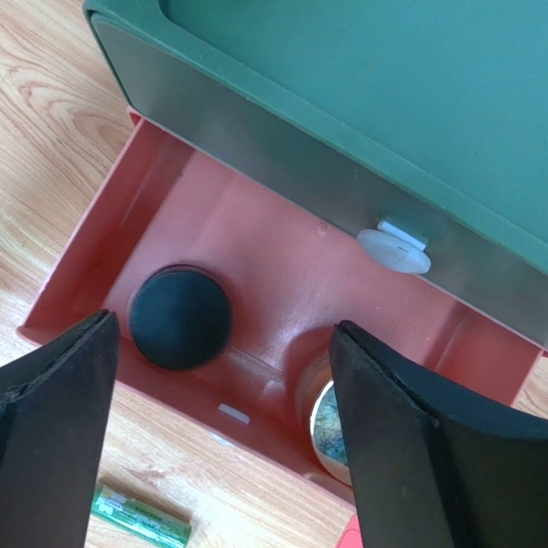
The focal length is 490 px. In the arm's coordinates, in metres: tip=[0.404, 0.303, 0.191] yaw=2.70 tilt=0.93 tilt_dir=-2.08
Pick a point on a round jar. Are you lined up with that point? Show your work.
Round jar: pixel (321, 413)
Spot straight below the gripper: (210, 316)
Error right in the picture: about 0.044 m
Error up in the picture: about -0.040 m
Picture right, in the arm's axes = (cos(yaw), sin(yaw)) = (cos(2.70), sin(2.70)) = (-0.904, 0.427)
Picture up, in the arm's axes = (-sin(yaw), cos(yaw)) = (-0.427, -0.904)
Move = error right * picture right + error up * picture up = 0.044 * (-0.904, 0.427) + (-0.040) * (-0.427, -0.904) = (-0.023, 0.055) m
Target = tip + move = (0.404, 0.303) + (-0.023, 0.055) = (0.381, 0.358) m
Distance to move = sqrt((-0.023)^2 + 0.055^2) = 0.060 m
Lined up (within 0.02 m)? 0.060 >= 0.02, so no
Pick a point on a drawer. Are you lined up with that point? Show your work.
Drawer: pixel (80, 260)
Spot straight below the gripper: (210, 316)
Error right in the picture: about -0.057 m
Error up in the picture: about 0.024 m
Picture right, in the arm's axes = (cos(yaw), sin(yaw)) = (cos(2.70), sin(2.70)) = (-0.904, 0.427)
Picture up, in the arm's axes = (-sin(yaw), cos(yaw)) = (-0.427, -0.904)
Move = error right * picture right + error up * picture up = -0.057 * (-0.904, 0.427) + 0.024 * (-0.427, -0.904) = (0.041, -0.046) m
Target = tip + move = (0.404, 0.303) + (0.041, -0.046) = (0.445, 0.257) m
Distance to move = sqrt(0.041^2 + (-0.046)^2) = 0.062 m
Lined up (within 0.02 m)? 0.062 >= 0.02, so no
